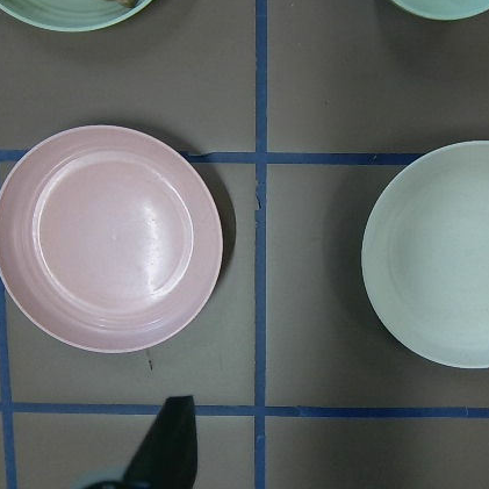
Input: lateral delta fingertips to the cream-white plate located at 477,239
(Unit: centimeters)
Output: 13.6 to the right
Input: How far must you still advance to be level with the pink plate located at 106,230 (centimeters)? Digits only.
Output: 33.7
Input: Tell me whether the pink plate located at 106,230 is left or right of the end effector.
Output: left
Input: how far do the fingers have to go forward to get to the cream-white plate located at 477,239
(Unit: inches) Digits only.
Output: 12.9
